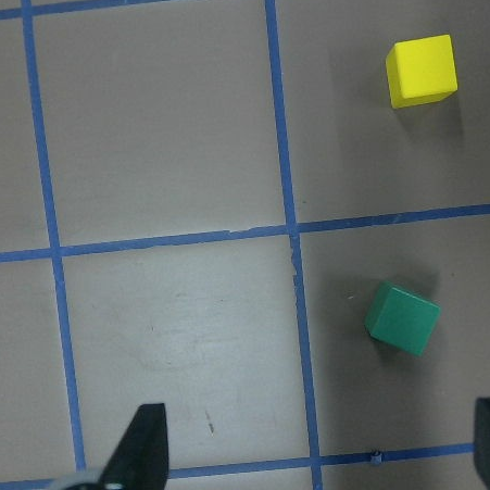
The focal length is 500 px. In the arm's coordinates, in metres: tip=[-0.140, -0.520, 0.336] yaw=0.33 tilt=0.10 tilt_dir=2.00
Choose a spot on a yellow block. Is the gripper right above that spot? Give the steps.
Yellow block: pixel (421, 68)
Going straight down, the gripper lands at: (297, 284)
Offset right in the picture ≈ 0.113 m
Offset up in the picture ≈ 0.196 m
Picture right, in the arm's axes = (cos(yaw), sin(yaw)) = (cos(0.33), sin(0.33)) = (0.946, 0.324)
Picture up, in the arm's axes = (-sin(yaw), cos(yaw)) = (-0.324, 0.946)
Move = offset right * picture right + offset up * picture up = 0.113 * (0.946, 0.324) + 0.196 * (-0.324, 0.946) = (0.043, 0.222) m
Target = tip + move = (-0.140, -0.520) + (0.043, 0.222) = (-0.097, -0.298) m
Length of the move = sqrt(0.043^2 + 0.222^2) = 0.226 m
Lined up (within 0.02 m)? 0.226 >= 0.02, so no
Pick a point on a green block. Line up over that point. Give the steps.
Green block: pixel (401, 318)
Going straight down, the gripper lands at: (297, 284)
Offset right in the picture ≈ 0.093 m
Offset up in the picture ≈ -0.028 m
Picture right, in the arm's axes = (cos(yaw), sin(yaw)) = (cos(0.33), sin(0.33)) = (0.946, 0.324)
Picture up, in the arm's axes = (-sin(yaw), cos(yaw)) = (-0.324, 0.946)
Move = offset right * picture right + offset up * picture up = 0.093 * (0.946, 0.324) + (-0.028) * (-0.324, 0.946) = (0.097, 0.004) m
Target = tip + move = (-0.140, -0.520) + (0.097, 0.004) = (-0.043, -0.516) m
Length of the move = sqrt(0.097^2 + 0.004^2) = 0.097 m
Already lined up (within 0.02 m)? 0.097 >= 0.02, so no
